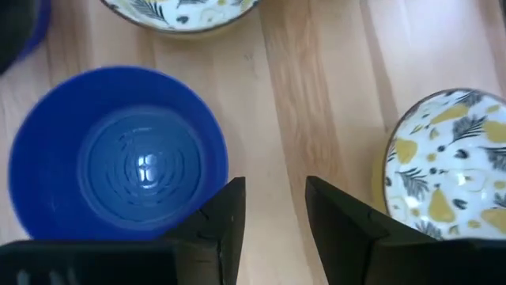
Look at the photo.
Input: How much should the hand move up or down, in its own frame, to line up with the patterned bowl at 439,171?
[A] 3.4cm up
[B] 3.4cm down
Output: B
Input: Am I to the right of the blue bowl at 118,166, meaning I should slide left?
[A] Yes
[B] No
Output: A
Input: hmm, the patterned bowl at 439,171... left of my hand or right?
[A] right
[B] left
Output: A
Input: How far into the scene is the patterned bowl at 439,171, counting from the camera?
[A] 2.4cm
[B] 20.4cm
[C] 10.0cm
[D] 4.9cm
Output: B
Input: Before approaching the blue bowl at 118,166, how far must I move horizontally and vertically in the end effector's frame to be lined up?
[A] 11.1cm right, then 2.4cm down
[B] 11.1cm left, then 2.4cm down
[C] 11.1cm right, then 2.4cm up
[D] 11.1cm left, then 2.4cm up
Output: B
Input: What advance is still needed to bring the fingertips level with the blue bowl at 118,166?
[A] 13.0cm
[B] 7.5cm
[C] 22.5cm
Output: B
